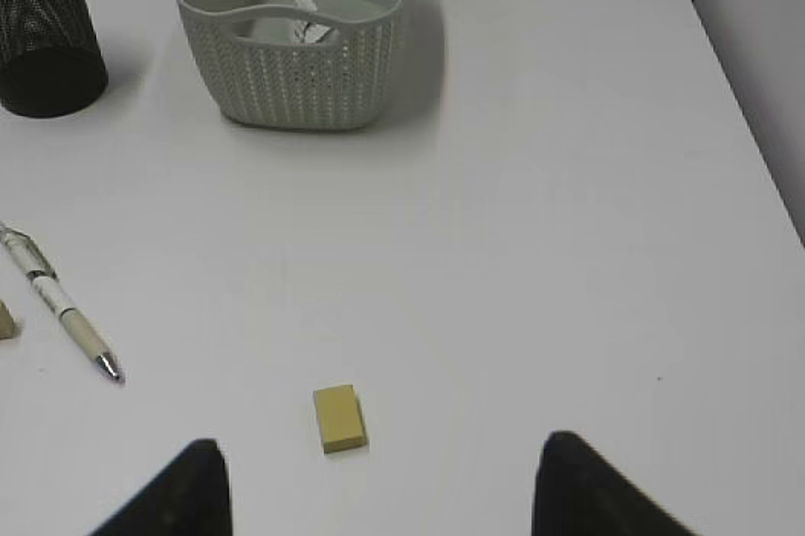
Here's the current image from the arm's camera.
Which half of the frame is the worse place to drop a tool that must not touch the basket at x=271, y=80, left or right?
left
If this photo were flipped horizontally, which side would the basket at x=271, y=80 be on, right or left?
right
